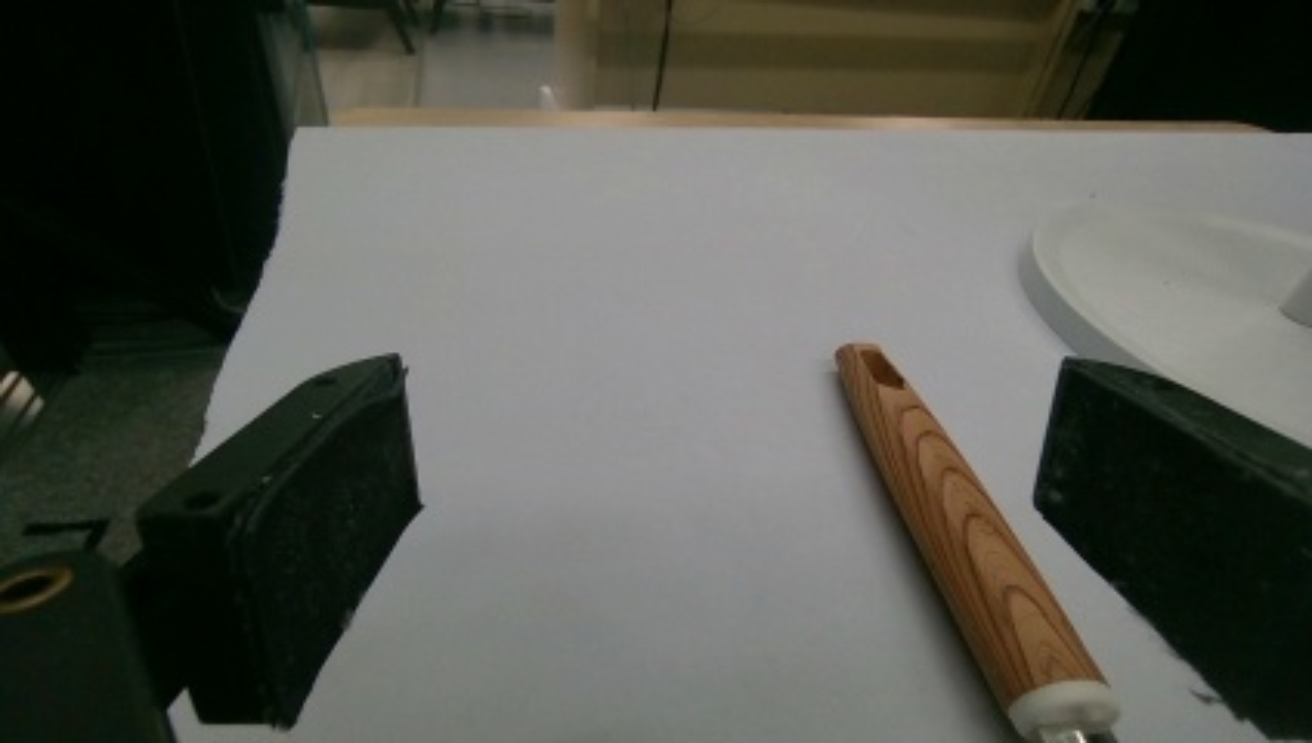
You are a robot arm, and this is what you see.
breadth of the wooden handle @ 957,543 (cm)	2.0
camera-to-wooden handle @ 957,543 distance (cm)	15.1
